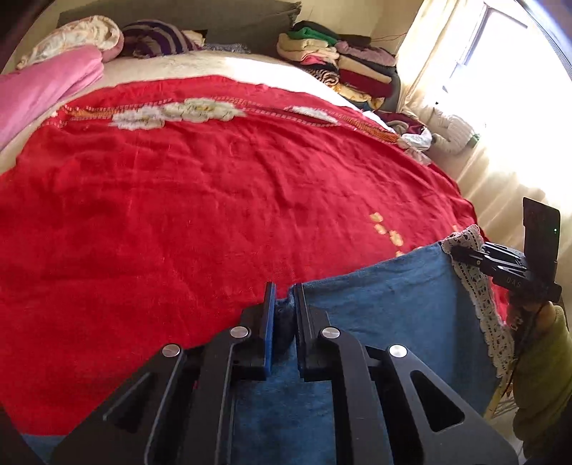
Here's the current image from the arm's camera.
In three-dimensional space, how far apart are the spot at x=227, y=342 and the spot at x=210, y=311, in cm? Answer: About 5.1 cm, straight-line.
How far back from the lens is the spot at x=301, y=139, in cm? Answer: Its depth is about 28.3 cm.
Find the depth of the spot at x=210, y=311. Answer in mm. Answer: It's about 114 mm away.
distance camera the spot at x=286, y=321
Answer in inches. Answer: It's about 4.3 in away.
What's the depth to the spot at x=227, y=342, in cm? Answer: Roughly 6.9 cm from the viewpoint.
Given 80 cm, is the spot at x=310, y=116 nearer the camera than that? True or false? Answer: True
